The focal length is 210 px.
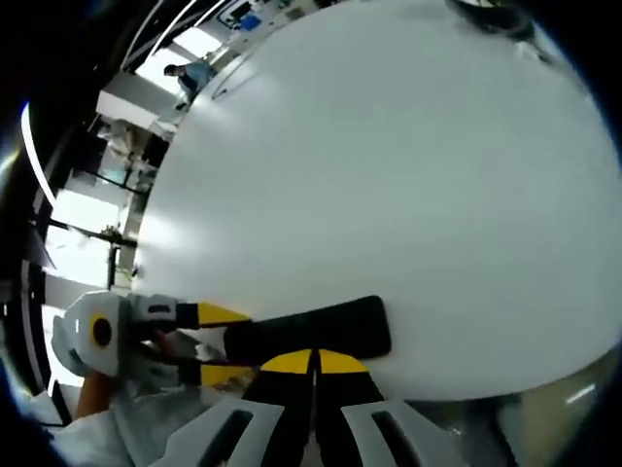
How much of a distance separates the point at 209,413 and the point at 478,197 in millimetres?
181

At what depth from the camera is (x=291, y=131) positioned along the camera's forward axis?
0.211 m

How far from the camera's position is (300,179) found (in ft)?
0.608

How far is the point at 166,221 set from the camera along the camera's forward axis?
39.1 centimetres

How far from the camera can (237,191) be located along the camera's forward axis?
0.239 m

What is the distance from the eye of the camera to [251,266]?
0.646ft

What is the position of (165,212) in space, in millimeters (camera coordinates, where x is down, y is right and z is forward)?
(-99, -371, 414)

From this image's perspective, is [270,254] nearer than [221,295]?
Yes

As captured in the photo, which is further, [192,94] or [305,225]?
[192,94]

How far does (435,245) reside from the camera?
0.377 ft

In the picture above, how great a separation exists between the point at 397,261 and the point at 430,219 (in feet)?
0.120

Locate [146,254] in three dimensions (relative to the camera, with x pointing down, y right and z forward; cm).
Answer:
(0.8, -50.0, 46.7)

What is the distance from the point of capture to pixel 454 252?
107mm

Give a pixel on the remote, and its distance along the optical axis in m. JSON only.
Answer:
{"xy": [311, 331], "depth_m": 0.137}

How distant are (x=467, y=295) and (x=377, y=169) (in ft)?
0.368

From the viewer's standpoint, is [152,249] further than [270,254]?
Yes

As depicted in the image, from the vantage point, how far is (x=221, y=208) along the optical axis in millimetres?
251

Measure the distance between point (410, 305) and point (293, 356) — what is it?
0.077 metres
